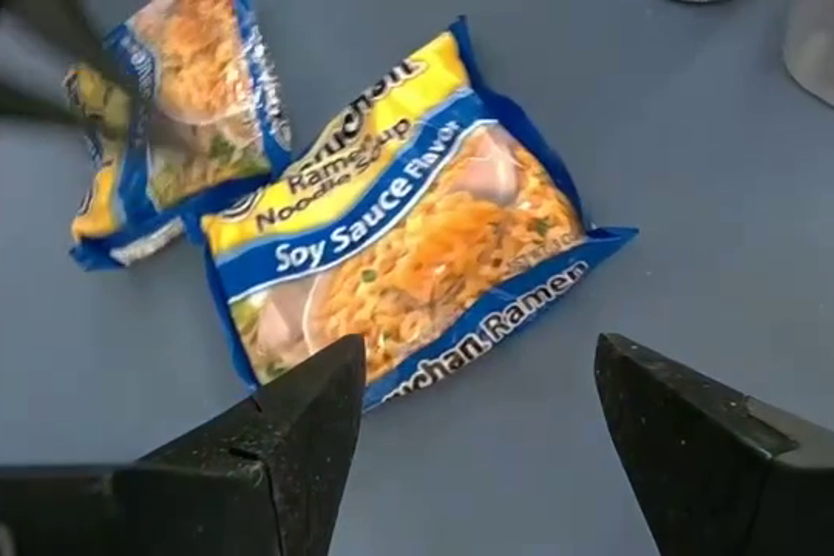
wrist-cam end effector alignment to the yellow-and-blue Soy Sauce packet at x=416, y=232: Left: 0.02 metres, then up: 0.01 metres.
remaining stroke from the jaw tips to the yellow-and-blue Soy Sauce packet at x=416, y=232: 0.06 metres.
